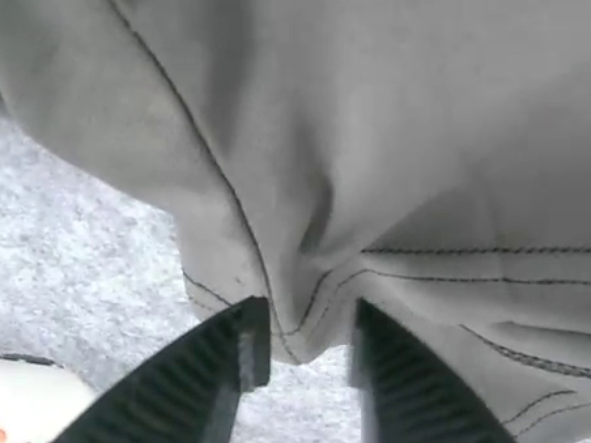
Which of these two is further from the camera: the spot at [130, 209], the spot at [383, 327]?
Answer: the spot at [130, 209]
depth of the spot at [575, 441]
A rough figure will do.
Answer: 18cm
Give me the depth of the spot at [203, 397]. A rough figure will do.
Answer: 10cm
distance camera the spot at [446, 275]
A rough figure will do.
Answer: 15cm
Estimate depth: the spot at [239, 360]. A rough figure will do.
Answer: 12cm
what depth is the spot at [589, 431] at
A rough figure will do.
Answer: 18cm
